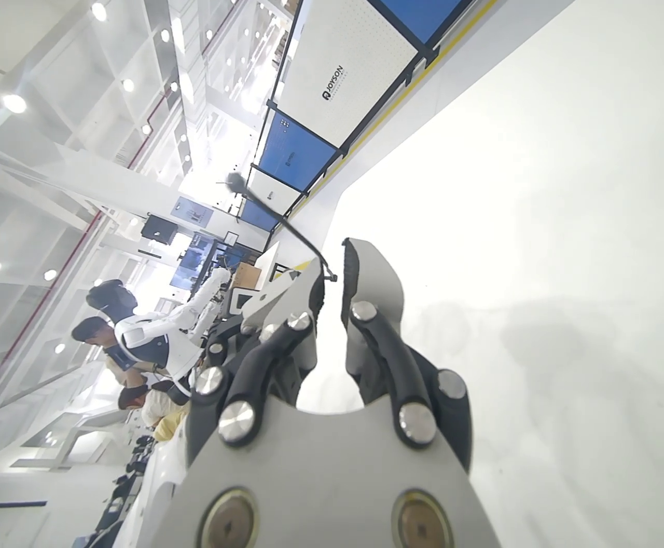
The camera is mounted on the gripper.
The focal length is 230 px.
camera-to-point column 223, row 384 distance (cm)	7
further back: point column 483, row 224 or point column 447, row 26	point column 447, row 26
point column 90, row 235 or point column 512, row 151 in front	point column 512, row 151
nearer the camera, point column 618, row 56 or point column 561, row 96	point column 618, row 56
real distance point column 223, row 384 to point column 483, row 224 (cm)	25
